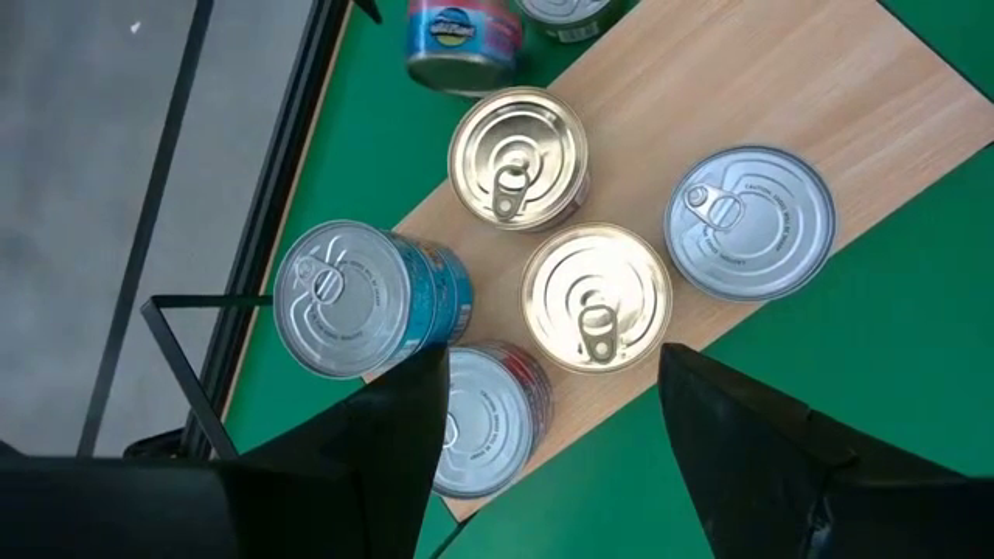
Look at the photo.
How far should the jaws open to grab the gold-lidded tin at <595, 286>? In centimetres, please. 8.2 cm
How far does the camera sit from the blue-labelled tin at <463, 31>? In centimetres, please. 32.1 cm
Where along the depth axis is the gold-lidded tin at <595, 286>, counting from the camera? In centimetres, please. 28.4 cm
